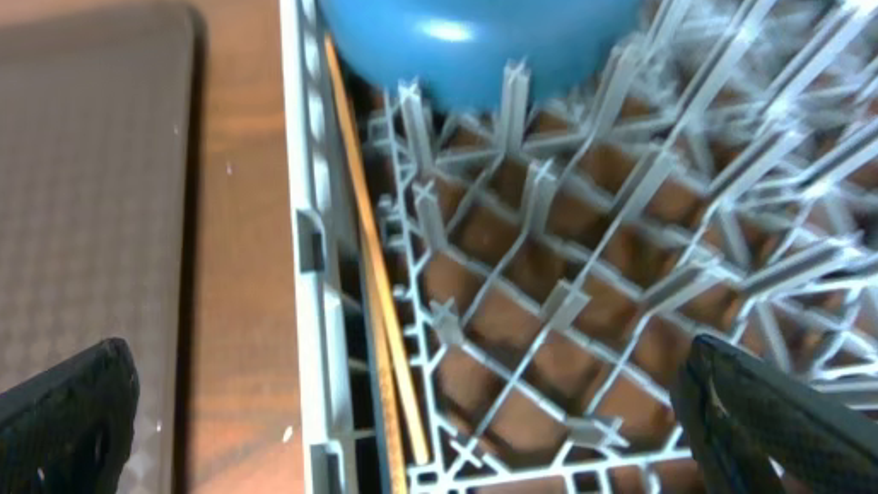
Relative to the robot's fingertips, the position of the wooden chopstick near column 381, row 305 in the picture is higher.
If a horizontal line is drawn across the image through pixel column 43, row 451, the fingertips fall above it.
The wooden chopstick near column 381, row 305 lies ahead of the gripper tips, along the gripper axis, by 17.2cm.
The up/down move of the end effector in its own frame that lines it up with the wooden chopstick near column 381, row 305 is 11.1cm down.
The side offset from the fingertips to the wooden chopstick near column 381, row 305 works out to 1.0cm to the left.
